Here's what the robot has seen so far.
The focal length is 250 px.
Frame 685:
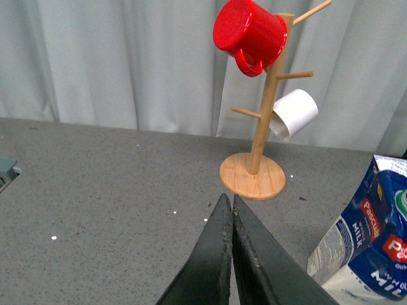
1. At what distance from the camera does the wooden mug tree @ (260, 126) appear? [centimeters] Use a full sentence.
Measured from the camera, the wooden mug tree @ (260, 126) is 43.3 cm away.
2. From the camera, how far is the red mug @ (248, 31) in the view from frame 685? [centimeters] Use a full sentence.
The camera's distance to the red mug @ (248, 31) in the view from frame 685 comes out to 29.6 cm.
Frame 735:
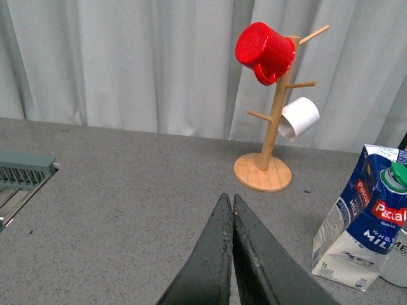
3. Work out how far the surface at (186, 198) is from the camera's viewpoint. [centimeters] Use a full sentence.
The surface at (186, 198) lies at roughly 49.8 cm from the camera.
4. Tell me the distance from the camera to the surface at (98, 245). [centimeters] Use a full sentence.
The camera sees the surface at (98, 245) at a depth of 40.0 cm.
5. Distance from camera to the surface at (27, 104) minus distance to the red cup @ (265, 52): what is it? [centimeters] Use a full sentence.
From the viewpoint, the surface at (27, 104) is farther than the red cup @ (265, 52) by approximately 34.7 cm.
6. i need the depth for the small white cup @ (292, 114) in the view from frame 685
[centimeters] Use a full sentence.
Seen from the camera, the small white cup @ (292, 114) in the view from frame 685 lies at a depth of 41.5 cm.
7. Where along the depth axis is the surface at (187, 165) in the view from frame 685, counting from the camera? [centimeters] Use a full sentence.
The distance from the camera to the surface at (187, 165) in the view from frame 685 is 53.1 cm.
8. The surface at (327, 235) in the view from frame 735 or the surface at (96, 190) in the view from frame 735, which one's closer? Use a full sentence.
Between the surface at (327, 235) in the view from frame 735 and the surface at (96, 190) in the view from frame 735, the nearer to the camera turns out to be the surface at (327, 235) in the view from frame 735.
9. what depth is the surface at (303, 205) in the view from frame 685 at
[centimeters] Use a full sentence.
The estimated depth of the surface at (303, 205) in the view from frame 685 from the camera is 45.8 cm.
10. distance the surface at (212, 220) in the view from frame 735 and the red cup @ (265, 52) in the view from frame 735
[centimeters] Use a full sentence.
The segment joining the surface at (212, 220) in the view from frame 735 and the red cup @ (265, 52) in the view from frame 735 has a length of 35.2 cm.
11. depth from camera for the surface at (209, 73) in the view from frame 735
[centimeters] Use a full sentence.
Relative to the camera, the surface at (209, 73) in the view from frame 735 sits at a depth of 60.6 cm.
